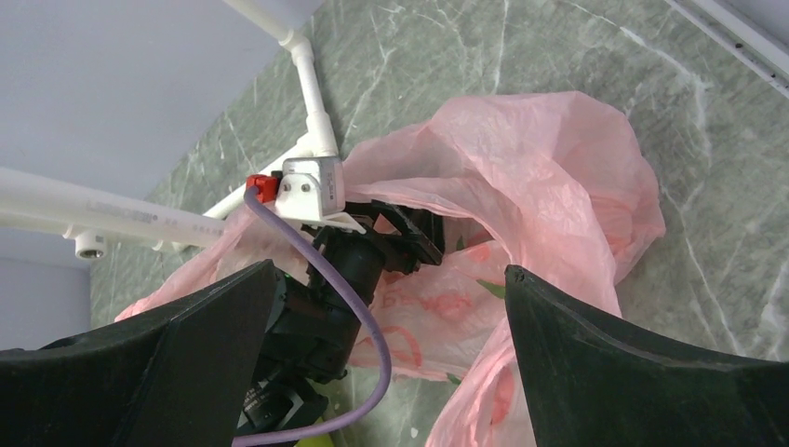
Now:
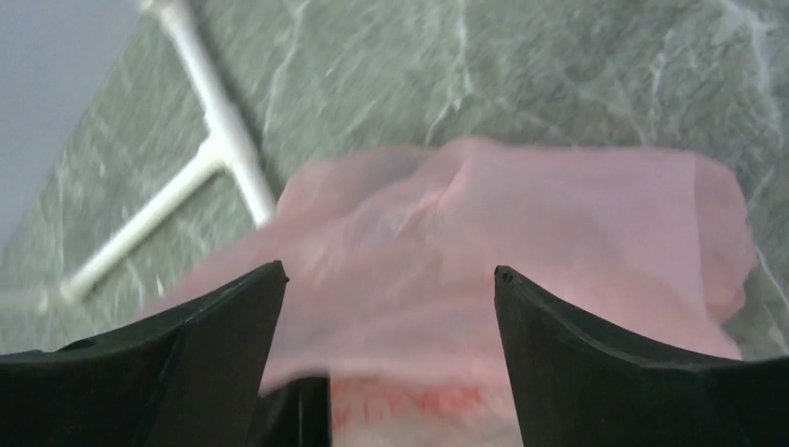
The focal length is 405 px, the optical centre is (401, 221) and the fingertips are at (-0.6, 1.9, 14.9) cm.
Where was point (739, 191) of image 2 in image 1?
[674, 201]
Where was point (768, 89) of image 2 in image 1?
[703, 127]
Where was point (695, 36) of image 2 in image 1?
[656, 88]
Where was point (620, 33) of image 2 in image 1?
[605, 83]
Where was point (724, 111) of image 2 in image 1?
[672, 140]
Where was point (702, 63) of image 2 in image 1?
[660, 107]
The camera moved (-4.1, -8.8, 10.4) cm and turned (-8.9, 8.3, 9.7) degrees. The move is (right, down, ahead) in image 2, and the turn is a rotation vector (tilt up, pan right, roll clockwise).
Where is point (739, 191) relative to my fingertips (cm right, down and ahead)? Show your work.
Same point in image 1: (674, 201)
Lens distortion: small
Corrected for the turn = (674, 201) rotated by (8.9, -8.3, -9.7) degrees = (590, 102)
Parallax in x = 590 - 739 = -149 px
Pixels from centre = 590 - 401 = 189 px
Depth = (focal length · move right - pixels from centre · move ahead) / parallax = (405 · (-4.1) - 189 · 10.4) / (-149) = (-1660.5 - 1965.6) / (-149) = -3626.1 / (-149) = 24.3 cm
Right of the camera ≈ 20.5 cm
Down from the camera ≈ -1.9 cm
From the fingertips = (right, down, depth) - fingertips = (20.5, -1.9, 24.3) - (-0.6, 1.9, 14.9) = (21.1, -3.8, 9.4) cm
Between the fingers? no
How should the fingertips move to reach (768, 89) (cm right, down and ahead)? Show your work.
Same point in image 1: (703, 127)
Lens distortion: small
Corrected for the turn = (703, 127) rotated by (8.9, -8.3, -9.7) degrees = (610, 25)
Parallax in x = 610 - 768 = -158 px
Pixels from centre = 610 - 401 = 209 px
Depth = (focal length · move right - pixels from centre · move ahead) / parallax = (405 · (-4.1) - 209 · 10.4) / (-158) = (-1660.5 - 2173.6) / (-158) = -3834.1 / (-158) = 24.3 cm
Right of the camera ≈ 22.3 cm
Down from the camera ≈ -8.0 cm
From the fingertips = (right, down, depth) - fingertips = (22.3, -8.0, 24.3) - (-0.6, 1.9, 14.9) = (22.9, -9.9, 9.4) cm
Between the fingers? no
